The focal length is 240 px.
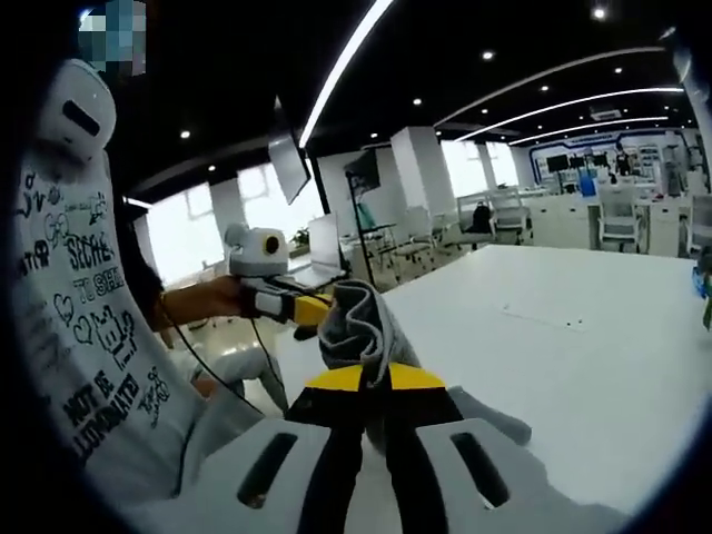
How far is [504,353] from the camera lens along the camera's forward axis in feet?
1.375

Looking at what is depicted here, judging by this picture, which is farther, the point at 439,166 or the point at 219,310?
the point at 439,166

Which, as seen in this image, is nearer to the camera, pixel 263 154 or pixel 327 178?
pixel 263 154

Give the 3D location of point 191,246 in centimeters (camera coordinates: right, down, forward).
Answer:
(-366.2, -28.5, 388.1)

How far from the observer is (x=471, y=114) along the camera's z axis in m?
4.166

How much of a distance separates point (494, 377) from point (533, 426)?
146mm

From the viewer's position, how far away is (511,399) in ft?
0.973

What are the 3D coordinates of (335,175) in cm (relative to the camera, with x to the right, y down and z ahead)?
(-74.4, -191.0, 503.1)

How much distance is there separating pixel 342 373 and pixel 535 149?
8.055 m

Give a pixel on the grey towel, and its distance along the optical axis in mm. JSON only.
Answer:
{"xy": [354, 323], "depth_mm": 139}

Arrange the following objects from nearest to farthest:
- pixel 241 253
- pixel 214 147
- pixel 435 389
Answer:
pixel 435 389
pixel 241 253
pixel 214 147

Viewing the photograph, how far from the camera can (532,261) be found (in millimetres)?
819

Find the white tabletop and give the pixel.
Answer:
(590, 378)

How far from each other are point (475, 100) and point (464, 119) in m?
1.126

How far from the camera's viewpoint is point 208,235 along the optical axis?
4.031 m

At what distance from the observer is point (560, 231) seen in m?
2.022

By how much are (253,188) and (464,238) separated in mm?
4110

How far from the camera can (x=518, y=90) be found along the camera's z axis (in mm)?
2891

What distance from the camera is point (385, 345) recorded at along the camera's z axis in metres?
0.124
